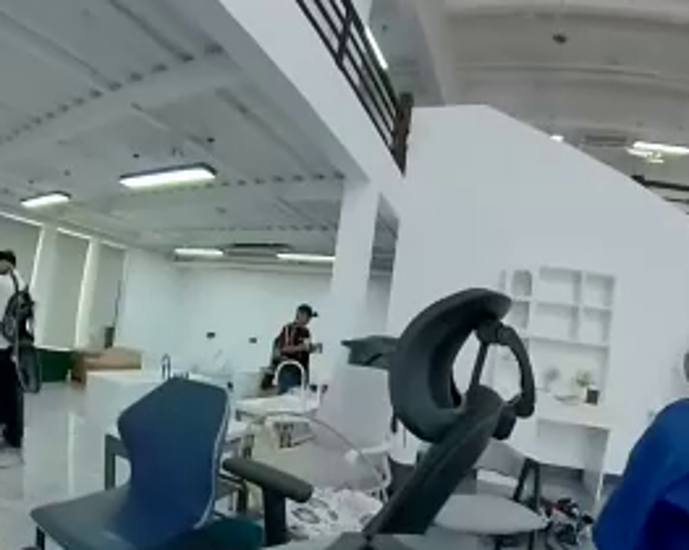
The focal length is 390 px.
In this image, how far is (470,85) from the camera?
18.569 ft

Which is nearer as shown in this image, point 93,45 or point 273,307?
point 93,45

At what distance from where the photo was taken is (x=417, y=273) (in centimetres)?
381.0

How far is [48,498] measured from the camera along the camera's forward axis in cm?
203.2

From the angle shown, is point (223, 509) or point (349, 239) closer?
point (223, 509)

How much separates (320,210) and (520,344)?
14.544 feet

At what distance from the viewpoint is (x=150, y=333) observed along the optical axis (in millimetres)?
5296

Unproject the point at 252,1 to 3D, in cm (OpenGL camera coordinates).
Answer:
(-44.8, 136.7, -180.4)

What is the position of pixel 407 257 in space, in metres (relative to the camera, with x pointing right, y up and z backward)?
(0.619, 0.176, -3.909)

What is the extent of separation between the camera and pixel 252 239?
17.405 ft

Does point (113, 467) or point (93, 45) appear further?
point (93, 45)

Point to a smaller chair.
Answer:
[454,396]

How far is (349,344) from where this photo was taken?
2.627 meters

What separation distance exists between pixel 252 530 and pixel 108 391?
312.5 centimetres

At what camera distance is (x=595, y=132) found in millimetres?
5195

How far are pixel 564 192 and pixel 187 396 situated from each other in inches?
142.30

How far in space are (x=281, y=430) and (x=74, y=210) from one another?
16.291ft

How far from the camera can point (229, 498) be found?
1874 mm
